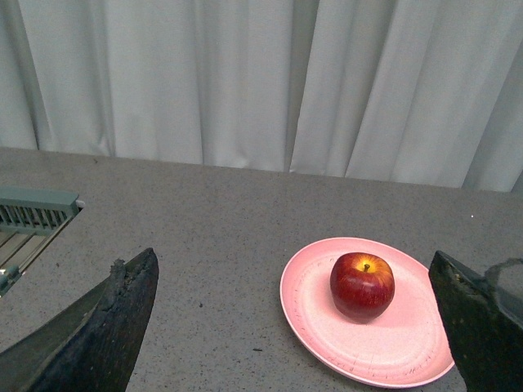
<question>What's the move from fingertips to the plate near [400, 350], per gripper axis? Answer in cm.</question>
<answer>right 15.4 / down 27.4 / forward 16.1</answer>
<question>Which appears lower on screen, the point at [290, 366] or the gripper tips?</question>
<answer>the point at [290, 366]</answer>
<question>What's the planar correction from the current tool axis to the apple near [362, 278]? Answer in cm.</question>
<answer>right 10.9 / down 20.3</answer>
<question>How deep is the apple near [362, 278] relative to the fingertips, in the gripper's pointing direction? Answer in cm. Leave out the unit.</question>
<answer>20.7</answer>
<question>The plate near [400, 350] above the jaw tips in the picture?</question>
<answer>no</answer>
